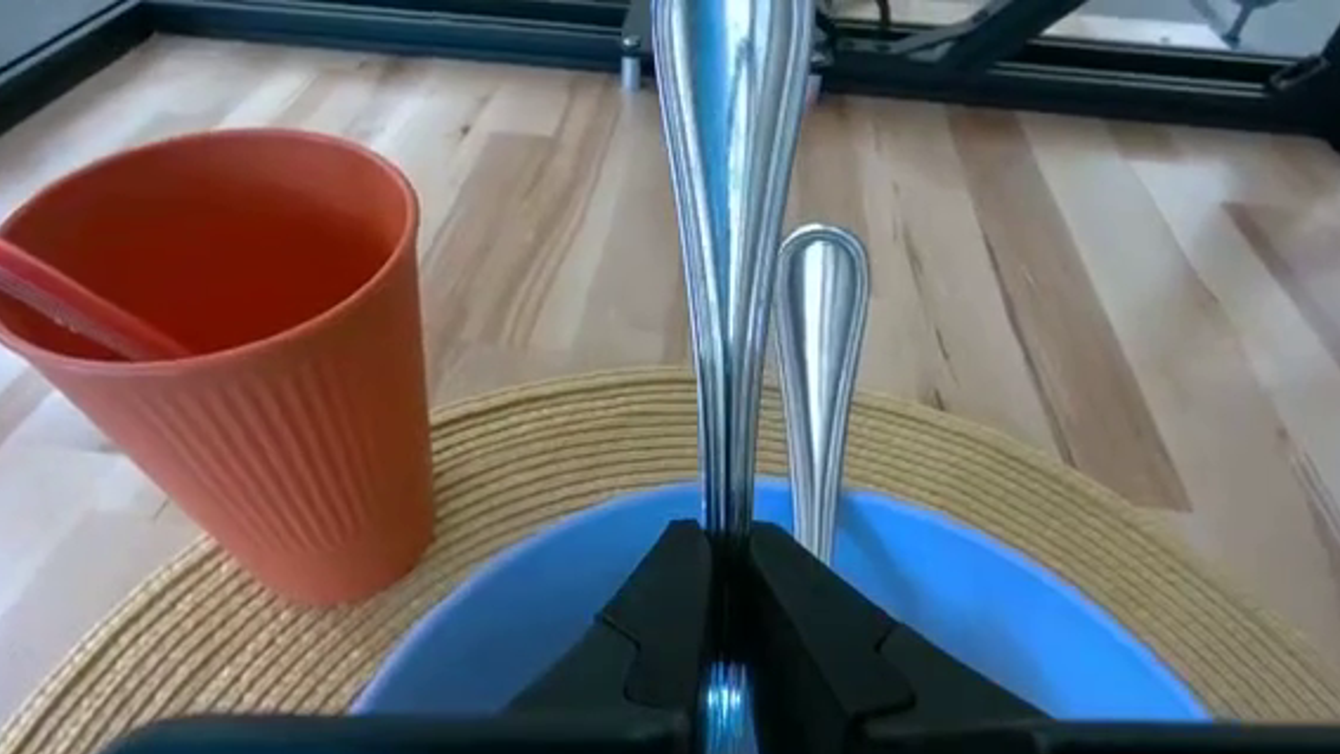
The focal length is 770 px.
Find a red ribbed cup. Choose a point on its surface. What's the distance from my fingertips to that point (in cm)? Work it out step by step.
Where the fingertips would meet: at (735, 567), depth ≈ 11.0 cm
Red ribbed cup: at (242, 228), depth ≈ 19.4 cm
Forward = object depth - fingertip depth = 19.4 - 11.0 = 8.4 cm
Right of the fingertips ≈ -11.8 cm
Down from the fingertips ≈ -7.1 cm
Total distance = sqrt(forward^2 + right^2 + down^2) = sqrt(8.4^2 + (-11.8)^2 + (-7.1)^2) = 16.1 cm
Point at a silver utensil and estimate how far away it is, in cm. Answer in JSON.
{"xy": [731, 43], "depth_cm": 9.3}
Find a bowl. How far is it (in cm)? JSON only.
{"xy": [1007, 618], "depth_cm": 15.3}
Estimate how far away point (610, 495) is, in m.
0.26
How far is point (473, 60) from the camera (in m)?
0.50
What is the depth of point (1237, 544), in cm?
25.3
